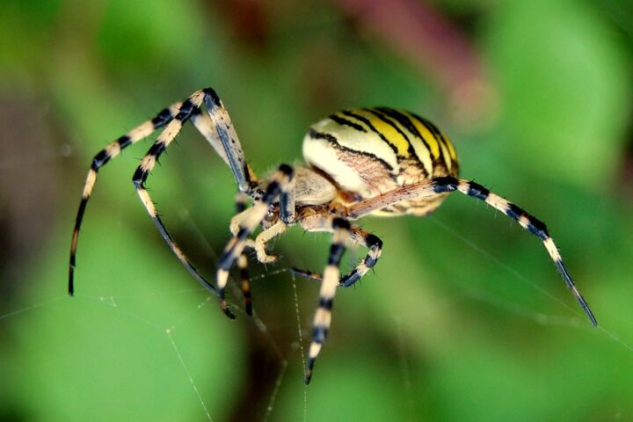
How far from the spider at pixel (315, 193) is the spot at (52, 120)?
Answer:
1.3 inches
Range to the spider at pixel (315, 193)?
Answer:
2.9 inches
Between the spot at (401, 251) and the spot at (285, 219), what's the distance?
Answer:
0.7 inches
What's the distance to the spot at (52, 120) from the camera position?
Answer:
3.7 inches
